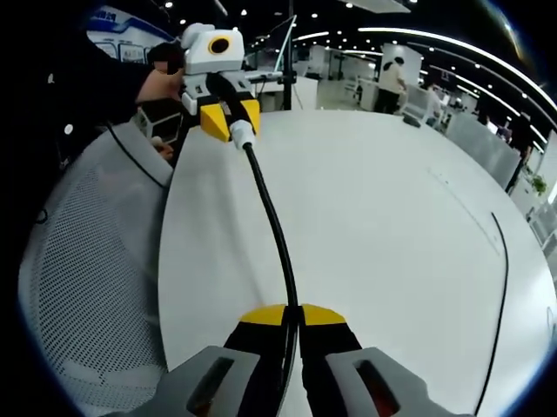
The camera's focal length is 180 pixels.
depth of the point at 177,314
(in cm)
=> About 14.9 centimetres.
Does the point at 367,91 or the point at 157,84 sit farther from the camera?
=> The point at 367,91.
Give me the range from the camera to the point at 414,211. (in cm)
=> About 25.7 centimetres.
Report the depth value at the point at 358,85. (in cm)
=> About 332.6 centimetres.
